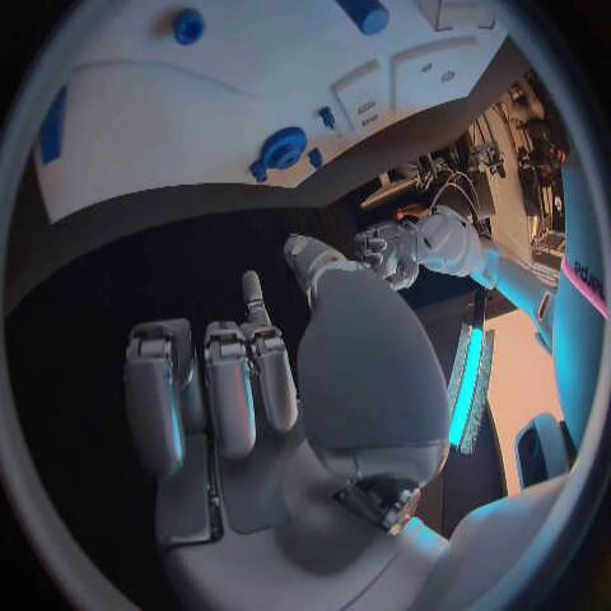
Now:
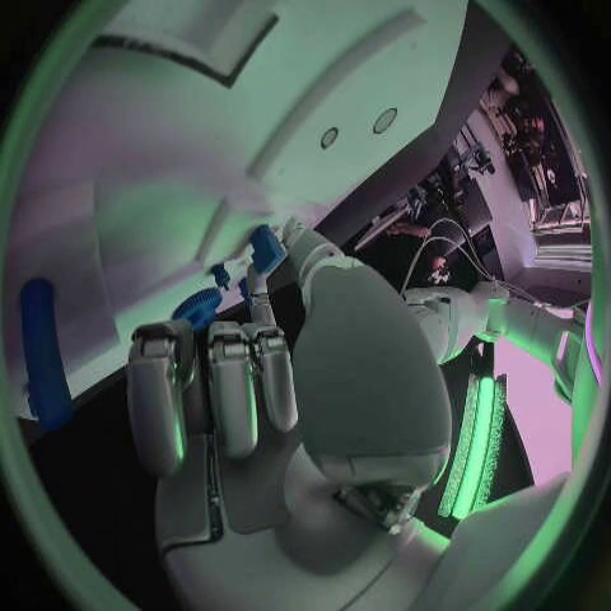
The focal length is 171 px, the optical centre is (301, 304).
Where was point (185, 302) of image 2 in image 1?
[288, 128]
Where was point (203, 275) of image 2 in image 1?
[316, 110]
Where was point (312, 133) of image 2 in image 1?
[422, 62]
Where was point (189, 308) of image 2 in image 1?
[291, 134]
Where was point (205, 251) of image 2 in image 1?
[345, 85]
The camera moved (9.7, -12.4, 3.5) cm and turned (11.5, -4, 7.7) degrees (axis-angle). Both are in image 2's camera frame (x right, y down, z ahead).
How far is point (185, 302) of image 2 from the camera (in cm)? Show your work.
Same point in image 1: (288, 128)
Lens distortion: too large to triangulate
Estimated depth: about 15.3 cm
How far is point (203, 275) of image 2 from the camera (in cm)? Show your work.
Same point in image 1: (316, 110)
Lens distortion: too large to triangulate
Estimated depth: about 14.1 cm
